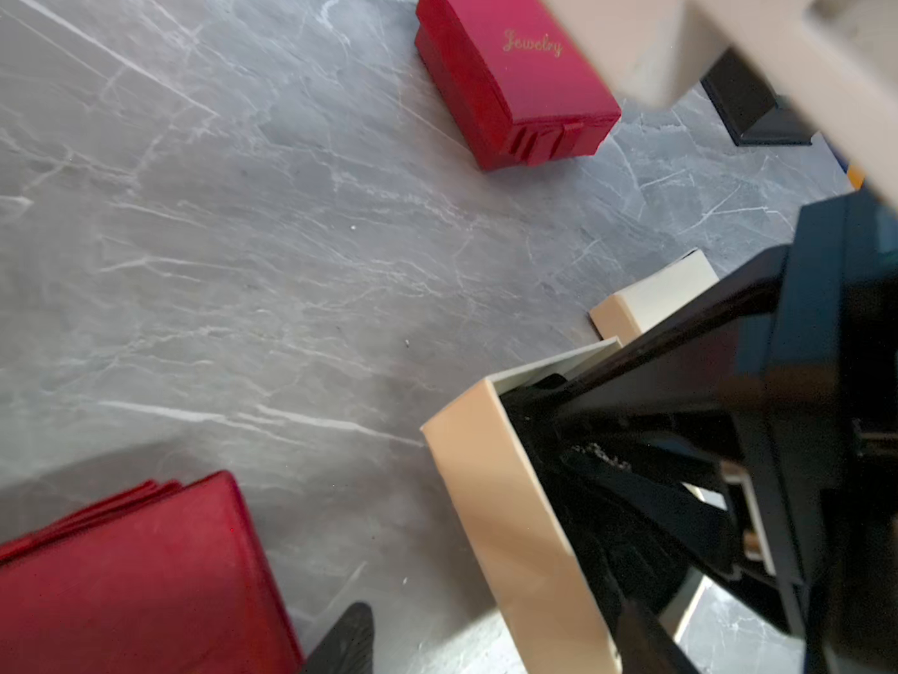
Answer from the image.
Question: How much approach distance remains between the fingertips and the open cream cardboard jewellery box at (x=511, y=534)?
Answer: About 0.027m

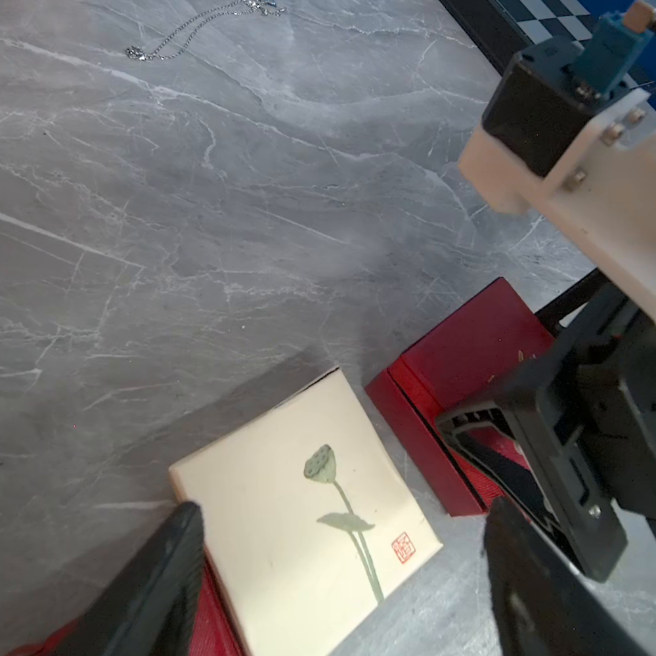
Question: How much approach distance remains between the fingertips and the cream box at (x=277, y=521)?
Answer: About 0.057m

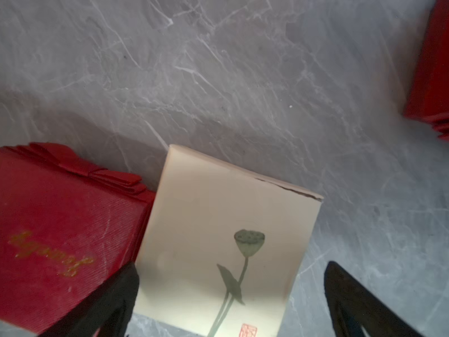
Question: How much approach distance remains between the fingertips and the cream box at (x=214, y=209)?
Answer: About 0.017m

